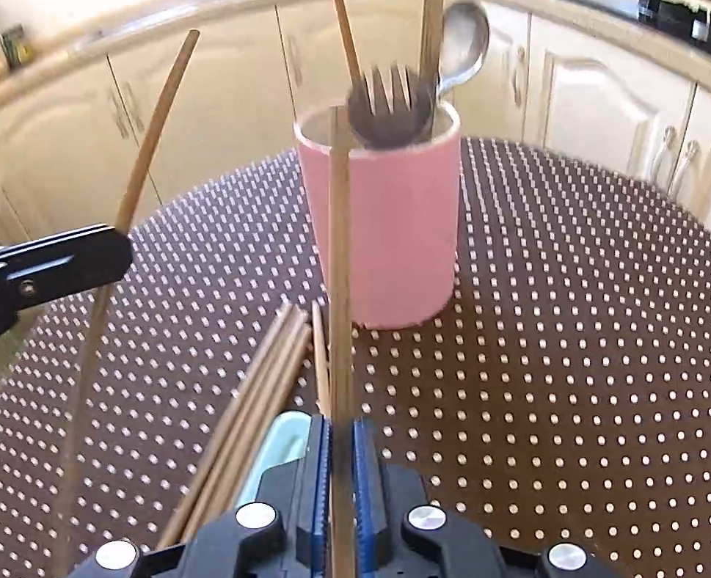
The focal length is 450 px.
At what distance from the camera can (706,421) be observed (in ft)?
0.618

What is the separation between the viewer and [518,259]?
11.38 inches

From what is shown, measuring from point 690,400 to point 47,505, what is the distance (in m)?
0.369

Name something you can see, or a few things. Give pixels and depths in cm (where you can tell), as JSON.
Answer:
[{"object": "brown dotted cloth", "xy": [596, 378], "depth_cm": 21.9}, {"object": "pale blue utensil", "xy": [280, 444], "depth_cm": 20.3}, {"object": "fork", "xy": [388, 96]}, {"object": "pink cup", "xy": [390, 232], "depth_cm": 21.3}, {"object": "spoon", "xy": [467, 41], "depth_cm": 19.4}]

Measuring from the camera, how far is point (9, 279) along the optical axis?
11.0 cm

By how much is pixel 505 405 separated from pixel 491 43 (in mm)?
982

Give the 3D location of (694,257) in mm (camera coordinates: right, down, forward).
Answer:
(263, -29, 279)

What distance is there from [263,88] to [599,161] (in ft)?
2.712

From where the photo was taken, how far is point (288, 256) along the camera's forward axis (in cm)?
31.3

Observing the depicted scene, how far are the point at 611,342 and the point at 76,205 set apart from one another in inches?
51.87

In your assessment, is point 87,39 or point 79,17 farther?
point 79,17

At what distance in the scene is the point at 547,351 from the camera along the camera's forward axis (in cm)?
23.5

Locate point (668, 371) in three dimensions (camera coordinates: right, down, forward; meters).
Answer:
(0.182, 0.045, 0.214)

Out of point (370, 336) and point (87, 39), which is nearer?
point (370, 336)

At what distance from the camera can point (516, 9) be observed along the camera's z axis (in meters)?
0.782

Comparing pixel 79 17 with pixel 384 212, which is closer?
pixel 384 212

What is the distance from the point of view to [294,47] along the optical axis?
1.042 meters

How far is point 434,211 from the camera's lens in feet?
0.694
